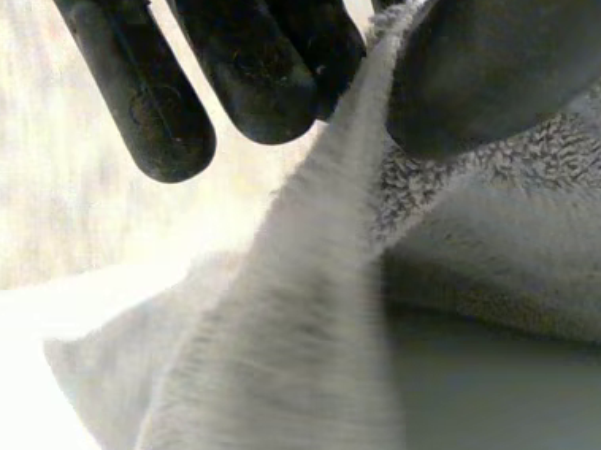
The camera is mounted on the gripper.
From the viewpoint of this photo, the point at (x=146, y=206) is 23.8 in away.
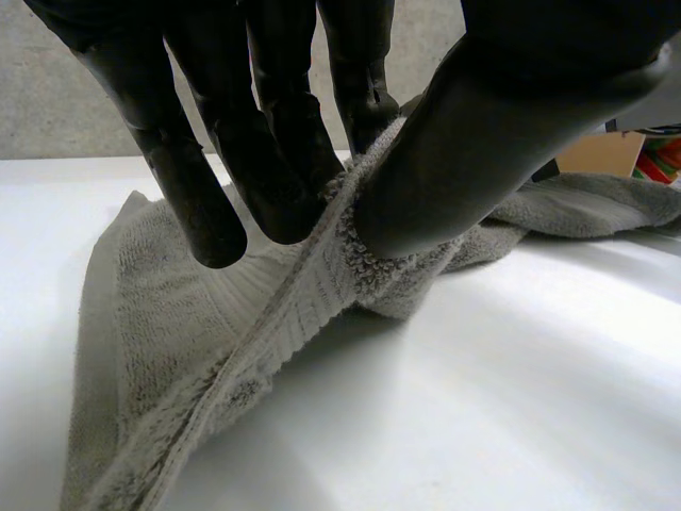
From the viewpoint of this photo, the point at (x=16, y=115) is 22.0 in away.
